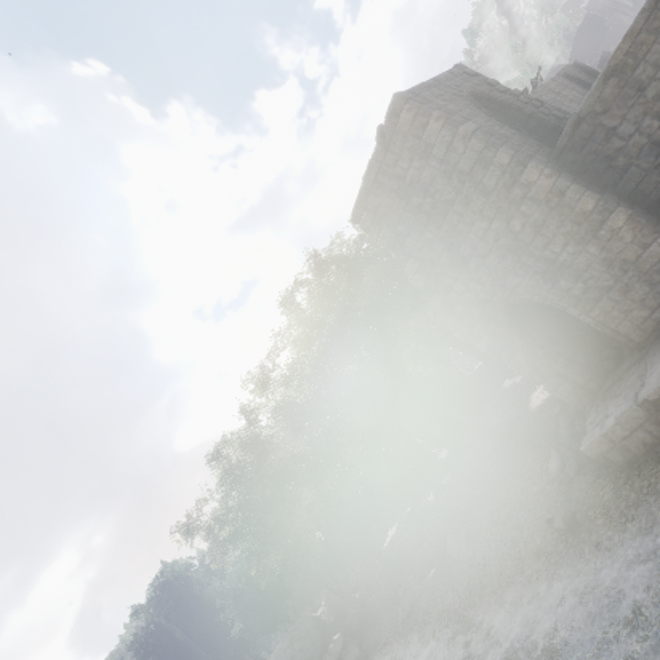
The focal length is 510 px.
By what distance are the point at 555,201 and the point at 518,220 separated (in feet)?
3.54

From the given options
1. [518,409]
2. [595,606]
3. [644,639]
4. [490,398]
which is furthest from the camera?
[490,398]

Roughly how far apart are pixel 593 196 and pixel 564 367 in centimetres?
548

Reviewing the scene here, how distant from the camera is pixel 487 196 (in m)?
14.9

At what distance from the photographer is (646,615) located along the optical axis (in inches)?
447

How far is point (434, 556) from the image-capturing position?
22.7m

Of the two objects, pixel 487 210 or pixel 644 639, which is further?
pixel 487 210

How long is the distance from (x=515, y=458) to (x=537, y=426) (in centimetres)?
159

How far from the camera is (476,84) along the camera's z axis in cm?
1777

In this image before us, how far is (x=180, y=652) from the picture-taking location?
36965 mm

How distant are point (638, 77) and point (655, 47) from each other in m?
0.67

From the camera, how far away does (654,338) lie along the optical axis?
1462 centimetres

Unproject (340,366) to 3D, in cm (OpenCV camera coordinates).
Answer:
(46, 157, 2200)

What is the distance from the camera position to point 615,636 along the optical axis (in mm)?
11812

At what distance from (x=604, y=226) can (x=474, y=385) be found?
74.1 ft

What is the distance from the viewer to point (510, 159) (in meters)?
14.1

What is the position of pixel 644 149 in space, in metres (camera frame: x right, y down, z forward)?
(8.06, -4.59, 13.50)

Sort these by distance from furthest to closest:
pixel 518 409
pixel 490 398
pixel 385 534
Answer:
pixel 385 534, pixel 490 398, pixel 518 409

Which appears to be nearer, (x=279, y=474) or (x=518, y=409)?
(x=518, y=409)

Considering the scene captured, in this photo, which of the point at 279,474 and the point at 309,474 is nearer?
the point at 309,474

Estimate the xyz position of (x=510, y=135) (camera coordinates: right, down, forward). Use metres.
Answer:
(5.17, -5.55, 15.04)

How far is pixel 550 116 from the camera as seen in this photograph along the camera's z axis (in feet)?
57.6

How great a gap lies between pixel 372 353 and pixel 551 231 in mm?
10218
